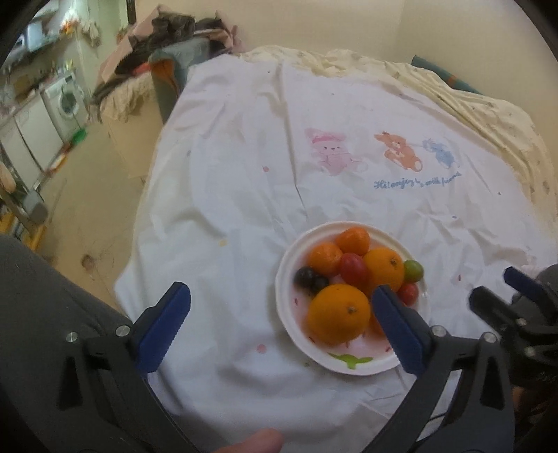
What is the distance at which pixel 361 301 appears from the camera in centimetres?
18.9

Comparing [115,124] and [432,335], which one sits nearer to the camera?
[432,335]

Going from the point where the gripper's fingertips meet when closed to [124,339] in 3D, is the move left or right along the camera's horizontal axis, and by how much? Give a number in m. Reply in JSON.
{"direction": "left", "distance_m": 0.058}

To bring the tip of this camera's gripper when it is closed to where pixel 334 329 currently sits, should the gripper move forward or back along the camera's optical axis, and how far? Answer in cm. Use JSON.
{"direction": "forward", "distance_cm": 4.9}

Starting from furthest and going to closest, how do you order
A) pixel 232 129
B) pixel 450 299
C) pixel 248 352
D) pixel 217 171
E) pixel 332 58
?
pixel 332 58 > pixel 232 129 > pixel 217 171 > pixel 450 299 > pixel 248 352

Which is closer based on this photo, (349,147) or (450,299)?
(450,299)

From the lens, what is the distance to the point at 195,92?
41.6 cm

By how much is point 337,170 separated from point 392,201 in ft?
0.38

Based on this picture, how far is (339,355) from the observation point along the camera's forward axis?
18.8 centimetres

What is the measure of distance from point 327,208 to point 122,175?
130.3cm

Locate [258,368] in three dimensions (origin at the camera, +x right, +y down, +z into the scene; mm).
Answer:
(-21, 138, 171)

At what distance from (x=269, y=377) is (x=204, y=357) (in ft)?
0.22

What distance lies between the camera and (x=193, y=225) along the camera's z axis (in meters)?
0.26

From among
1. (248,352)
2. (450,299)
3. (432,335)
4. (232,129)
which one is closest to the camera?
(432,335)

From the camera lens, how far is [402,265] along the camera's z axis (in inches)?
8.86

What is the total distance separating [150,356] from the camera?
0.199ft

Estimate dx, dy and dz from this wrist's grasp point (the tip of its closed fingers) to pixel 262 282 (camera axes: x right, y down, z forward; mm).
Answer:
(-20, 31, 106)

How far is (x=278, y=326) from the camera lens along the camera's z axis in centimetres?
20.7

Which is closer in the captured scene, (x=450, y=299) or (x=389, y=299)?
(x=389, y=299)

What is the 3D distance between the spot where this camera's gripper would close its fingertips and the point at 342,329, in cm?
9.7

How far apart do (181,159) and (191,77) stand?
27.8cm

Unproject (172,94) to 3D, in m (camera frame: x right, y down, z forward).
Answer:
(-0.265, -0.316, 0.408)

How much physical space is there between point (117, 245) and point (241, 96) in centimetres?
83.8

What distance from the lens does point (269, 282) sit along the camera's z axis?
0.24 metres

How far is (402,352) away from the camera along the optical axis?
2.64 inches

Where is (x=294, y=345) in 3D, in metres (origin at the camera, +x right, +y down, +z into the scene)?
(0.015, 0.124, 0.195)

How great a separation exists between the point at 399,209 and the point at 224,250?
0.29 meters
